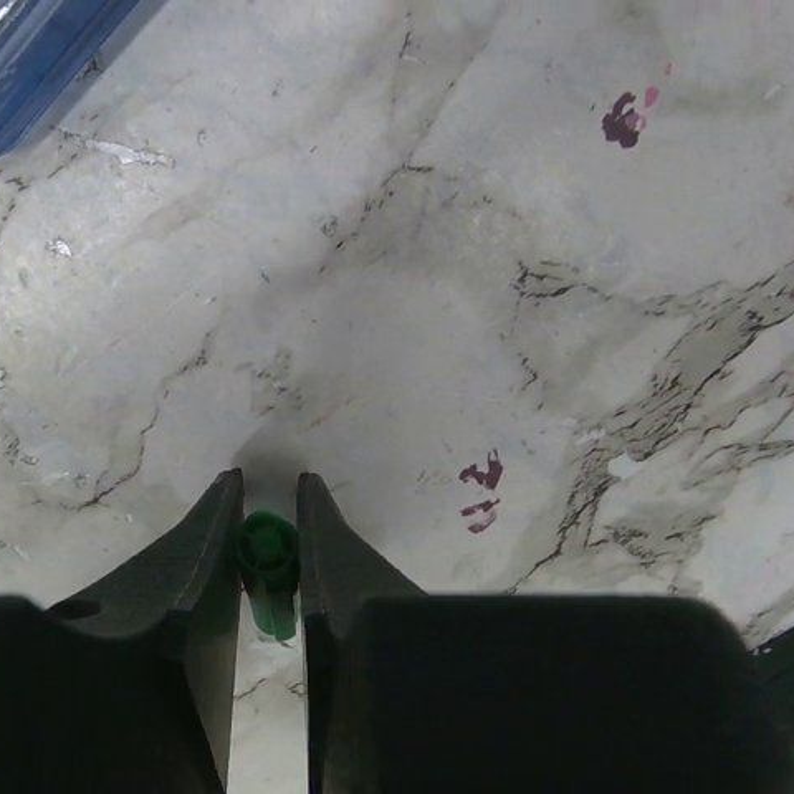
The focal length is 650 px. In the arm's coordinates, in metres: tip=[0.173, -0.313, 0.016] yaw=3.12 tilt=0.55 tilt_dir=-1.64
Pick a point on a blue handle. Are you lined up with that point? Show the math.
Blue handle: at (15, 57)
Going straight down, the gripper lands at: (272, 486)
Error right in the picture ≈ -0.042 m
Error up in the picture ≈ 0.086 m
Picture right, in the arm's axes = (cos(yaw), sin(yaw)) = (cos(3.12), sin(3.12)) = (-1.000, 0.022)
Picture up, in the arm's axes = (-sin(yaw), cos(yaw)) = (-0.022, -1.000)
Move = error right · picture right + error up · picture up = -0.042 · (-1.000, 0.022) + 0.086 · (-0.022, -1.000) = (0.040, -0.087) m
Goal = tip + move = (0.173, -0.313) + (0.040, -0.087) = (0.213, -0.400) m
Distance to move = √(0.040² + (-0.087)²) = 0.096 m
Lined up (within 0.02 m)? 0.096 ≥ 0.02, so no
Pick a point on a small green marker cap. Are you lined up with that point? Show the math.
Small green marker cap: at (267, 554)
Going straight down, the gripper lands at: (272, 486)
Error right in the picture ≈ -0.002 m
Error up in the picture ≈ -0.005 m
Picture right, in the arm's axes = (cos(yaw), sin(yaw)) = (cos(3.12), sin(3.12)) = (-1.000, 0.022)
Picture up, in the arm's axes = (-sin(yaw), cos(yaw)) = (-0.022, -1.000)
Move = error right · picture right + error up · picture up = -0.002 · (-1.000, 0.022) + (-0.005) · (-0.022, -1.000) = (0.002, 0.005) m
Goal = tip + move = (0.173, -0.313) + (0.002, 0.005) = (0.175, -0.308) m
Distance to move = √(0.002² + 0.005²) = 0.005 m
Lined up (within 0.02 m)? 0.005 < 0.02, so yes
